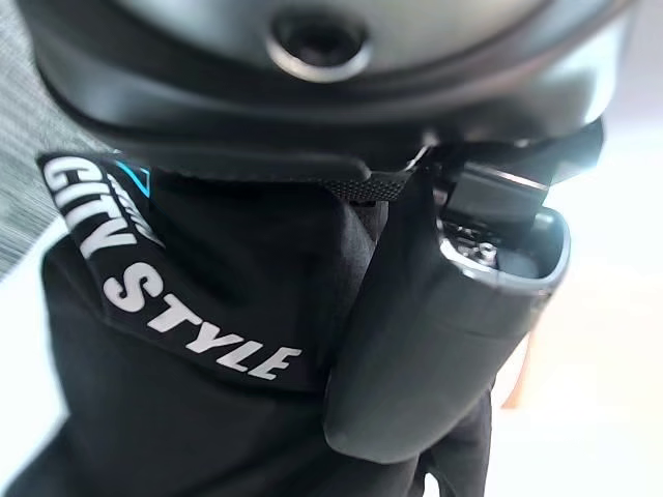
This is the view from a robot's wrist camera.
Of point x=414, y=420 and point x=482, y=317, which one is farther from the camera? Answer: point x=414, y=420
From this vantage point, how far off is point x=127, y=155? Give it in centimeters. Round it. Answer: roughly 6 centimeters
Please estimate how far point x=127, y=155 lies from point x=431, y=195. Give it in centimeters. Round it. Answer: roughly 6 centimeters
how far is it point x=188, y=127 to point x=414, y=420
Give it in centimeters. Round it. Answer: roughly 9 centimeters
